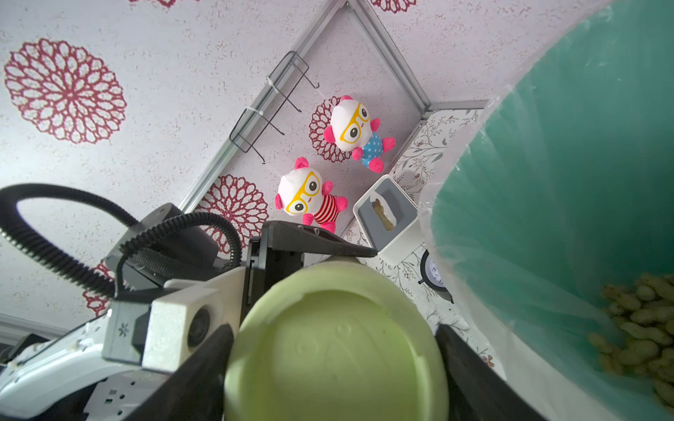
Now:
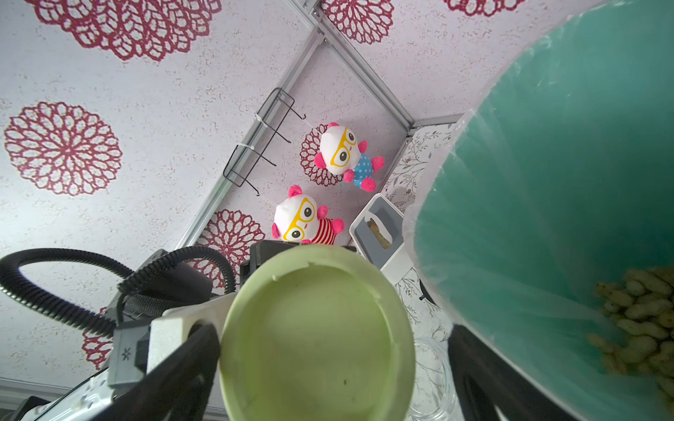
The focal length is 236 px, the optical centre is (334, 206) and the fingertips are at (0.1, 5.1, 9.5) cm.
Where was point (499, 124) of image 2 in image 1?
[535, 105]
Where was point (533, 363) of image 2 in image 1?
[554, 352]
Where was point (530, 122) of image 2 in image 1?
[569, 107]
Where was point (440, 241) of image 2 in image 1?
[457, 224]
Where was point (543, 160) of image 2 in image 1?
[575, 151]
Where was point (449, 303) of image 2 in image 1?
[465, 285]
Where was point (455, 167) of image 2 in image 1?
[483, 147]
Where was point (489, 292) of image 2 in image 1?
[501, 280]
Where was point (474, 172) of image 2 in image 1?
[501, 155]
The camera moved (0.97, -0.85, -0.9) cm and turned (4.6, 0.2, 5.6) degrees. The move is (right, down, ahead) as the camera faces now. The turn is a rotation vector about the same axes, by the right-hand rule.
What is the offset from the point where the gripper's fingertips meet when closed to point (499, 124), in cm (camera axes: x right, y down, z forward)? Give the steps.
Same point in image 1: (535, 105)
Lens distortion: small, but non-square pixels can throw off triangulation
Estimated depth ≈ 19.2 cm
Right of the camera ≈ 13.5 cm
Down from the camera ≈ -6.2 cm
From the fingertips = (right, down, depth) - fingertips = (13.5, -6.2, 19.2) - (0.1, 5.1, 9.5) = (13.4, -11.3, 9.7) cm
Between the fingers? no
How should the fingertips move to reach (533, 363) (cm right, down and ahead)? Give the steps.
Same point in image 1: (554, 352)
Lens distortion: small
With the camera's turn undone = (554, 352) rotated by (-4.6, -0.2, -5.6) degrees = (578, 355)
Shift in x = 578 - 533 = 45 px
Pixels from centre = 578 - 334 = 244 px
Depth = (focal length × move right - pixels from centre × move ahead) / shift = (236 × 0.97 - 244 × (-0.9)) / 45 = (228.92 - (-219.6)) / 45 = 448.52 / 45 = 10.0 cm
Right of the camera ≈ 8.4 cm
Down from the camera ≈ 6.3 cm
From the fingertips = (right, down, depth) - fingertips = (8.4, 6.3, 10.0) - (0.1, 5.1, 9.5) = (8.3, 1.2, 0.5) cm
Between the fingers? no
